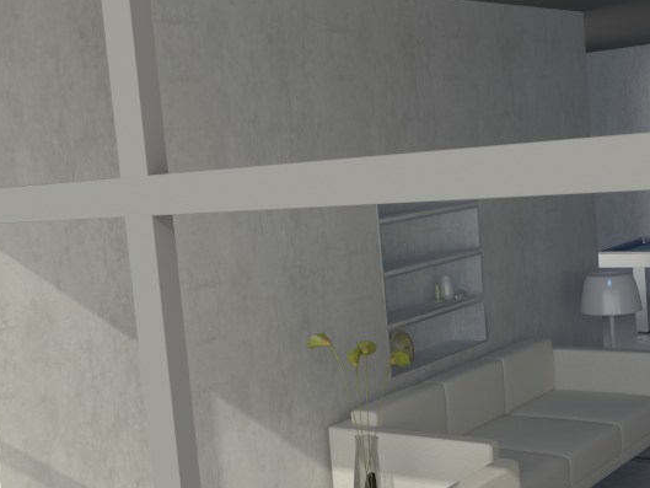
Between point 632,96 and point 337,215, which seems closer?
point 337,215

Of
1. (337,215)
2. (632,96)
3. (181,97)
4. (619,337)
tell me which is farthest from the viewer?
(632,96)

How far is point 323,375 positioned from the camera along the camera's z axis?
476 cm

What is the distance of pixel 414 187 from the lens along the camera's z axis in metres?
1.10

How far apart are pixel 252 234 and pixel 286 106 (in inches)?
23.1

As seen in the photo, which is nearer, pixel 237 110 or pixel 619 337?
pixel 237 110

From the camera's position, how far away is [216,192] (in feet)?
4.14

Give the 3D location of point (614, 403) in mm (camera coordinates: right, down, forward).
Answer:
(1466, 809, 5533)

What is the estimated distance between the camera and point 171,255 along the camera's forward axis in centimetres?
136

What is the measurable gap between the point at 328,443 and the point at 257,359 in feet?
2.03

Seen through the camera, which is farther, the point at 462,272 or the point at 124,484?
the point at 462,272

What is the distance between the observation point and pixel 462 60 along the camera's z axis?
18.8ft

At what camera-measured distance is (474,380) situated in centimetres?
532

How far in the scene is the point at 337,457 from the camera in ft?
15.5

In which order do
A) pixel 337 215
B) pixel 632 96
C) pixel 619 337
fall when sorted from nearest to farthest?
pixel 337 215
pixel 619 337
pixel 632 96

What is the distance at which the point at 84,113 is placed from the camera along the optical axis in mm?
3728

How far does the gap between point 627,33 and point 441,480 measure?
5590 mm

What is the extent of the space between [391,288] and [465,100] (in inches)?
42.3

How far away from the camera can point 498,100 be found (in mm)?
6043

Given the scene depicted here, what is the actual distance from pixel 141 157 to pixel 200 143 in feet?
9.43

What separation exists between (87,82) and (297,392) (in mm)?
1630

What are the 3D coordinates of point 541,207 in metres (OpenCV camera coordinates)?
(1.27, -0.21, 6.43)

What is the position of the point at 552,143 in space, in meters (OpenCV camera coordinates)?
(0.21, -0.09, 1.00)
